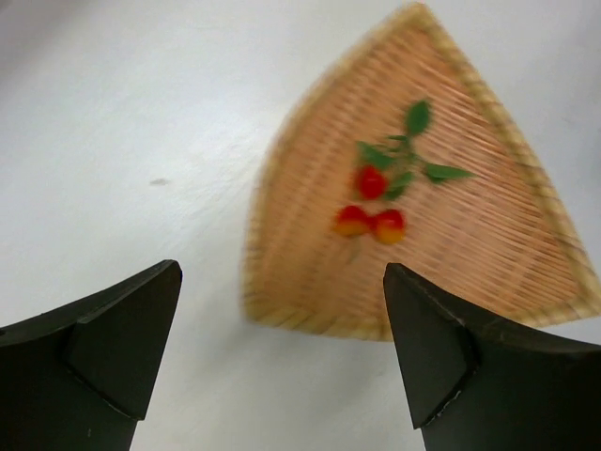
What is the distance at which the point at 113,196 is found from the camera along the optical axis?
268mm

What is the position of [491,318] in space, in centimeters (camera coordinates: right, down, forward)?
(4.7, 2.1, 8.6)

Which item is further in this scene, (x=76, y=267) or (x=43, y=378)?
(x=76, y=267)

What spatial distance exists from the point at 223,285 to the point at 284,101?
14.3 centimetres

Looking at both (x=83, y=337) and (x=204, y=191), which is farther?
(x=204, y=191)

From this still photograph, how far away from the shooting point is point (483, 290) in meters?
0.255

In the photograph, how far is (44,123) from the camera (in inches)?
10.33

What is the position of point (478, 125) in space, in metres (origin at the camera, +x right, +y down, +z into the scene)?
(0.128, -0.072, 0.254)

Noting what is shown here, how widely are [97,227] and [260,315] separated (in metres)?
0.139

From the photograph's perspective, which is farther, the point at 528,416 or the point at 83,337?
the point at 83,337

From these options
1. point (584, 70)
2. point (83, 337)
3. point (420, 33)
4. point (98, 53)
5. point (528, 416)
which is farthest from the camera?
point (584, 70)

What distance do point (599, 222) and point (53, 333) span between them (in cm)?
36.3

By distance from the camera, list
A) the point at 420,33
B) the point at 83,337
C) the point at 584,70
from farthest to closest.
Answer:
the point at 584,70
the point at 420,33
the point at 83,337

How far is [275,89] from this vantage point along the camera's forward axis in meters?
0.271

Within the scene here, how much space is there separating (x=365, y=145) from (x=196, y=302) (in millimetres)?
169

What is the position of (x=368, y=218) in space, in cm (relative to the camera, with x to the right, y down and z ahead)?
(5.4, -0.8, 26.5)

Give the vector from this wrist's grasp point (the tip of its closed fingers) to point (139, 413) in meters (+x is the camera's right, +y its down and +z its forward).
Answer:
(-0.043, 0.041, -0.035)

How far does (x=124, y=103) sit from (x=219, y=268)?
138 millimetres

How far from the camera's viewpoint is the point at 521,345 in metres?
0.066

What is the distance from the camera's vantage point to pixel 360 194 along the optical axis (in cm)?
26.5

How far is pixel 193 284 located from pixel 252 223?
7.1cm

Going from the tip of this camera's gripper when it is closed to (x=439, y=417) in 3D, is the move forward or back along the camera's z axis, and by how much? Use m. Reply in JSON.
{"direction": "back", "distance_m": 0.056}

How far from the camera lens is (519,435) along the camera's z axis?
6.5cm

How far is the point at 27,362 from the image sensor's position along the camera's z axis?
6.7 centimetres

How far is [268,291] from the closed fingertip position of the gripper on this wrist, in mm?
99

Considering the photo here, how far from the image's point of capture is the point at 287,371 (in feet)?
0.921

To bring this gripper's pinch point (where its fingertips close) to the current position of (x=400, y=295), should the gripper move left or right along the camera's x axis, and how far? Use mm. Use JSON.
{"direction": "right", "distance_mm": 43}
